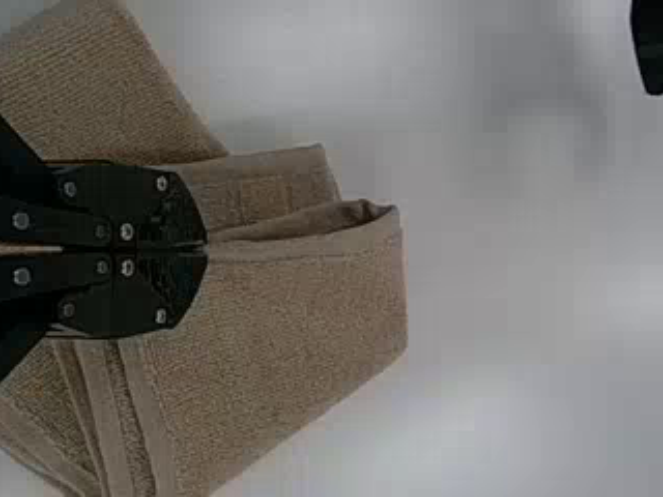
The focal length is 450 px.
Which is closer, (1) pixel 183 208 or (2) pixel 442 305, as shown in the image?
(1) pixel 183 208

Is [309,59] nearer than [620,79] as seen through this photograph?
Yes

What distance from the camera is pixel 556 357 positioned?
395 millimetres

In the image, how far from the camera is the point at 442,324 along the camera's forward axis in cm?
34.1

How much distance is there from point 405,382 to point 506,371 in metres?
0.102

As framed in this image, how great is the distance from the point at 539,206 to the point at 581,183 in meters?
0.062

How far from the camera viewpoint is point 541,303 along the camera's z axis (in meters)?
0.387

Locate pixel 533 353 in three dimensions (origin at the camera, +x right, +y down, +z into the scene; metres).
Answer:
(0.176, 0.091, 0.382)

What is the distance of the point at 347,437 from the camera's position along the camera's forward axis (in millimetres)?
306

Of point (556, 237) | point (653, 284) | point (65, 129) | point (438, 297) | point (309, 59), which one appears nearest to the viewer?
point (65, 129)

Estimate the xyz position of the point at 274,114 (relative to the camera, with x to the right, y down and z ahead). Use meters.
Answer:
(-0.036, -0.084, 0.285)

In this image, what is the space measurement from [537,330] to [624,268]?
139mm

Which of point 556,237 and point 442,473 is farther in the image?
point 556,237

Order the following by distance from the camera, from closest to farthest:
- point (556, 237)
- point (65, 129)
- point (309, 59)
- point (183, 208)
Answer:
point (183, 208), point (65, 129), point (309, 59), point (556, 237)

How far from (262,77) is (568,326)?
339 millimetres

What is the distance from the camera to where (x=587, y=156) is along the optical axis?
414 millimetres

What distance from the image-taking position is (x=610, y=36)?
1.407 feet

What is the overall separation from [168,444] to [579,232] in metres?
0.380

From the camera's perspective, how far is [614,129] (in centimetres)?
43.2

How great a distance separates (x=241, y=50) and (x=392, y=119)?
11.2 centimetres

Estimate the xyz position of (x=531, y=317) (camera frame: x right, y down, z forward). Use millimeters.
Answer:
(174, 61, 382)

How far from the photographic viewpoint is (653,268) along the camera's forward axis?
1.509 ft

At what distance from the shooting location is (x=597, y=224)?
1.380 feet
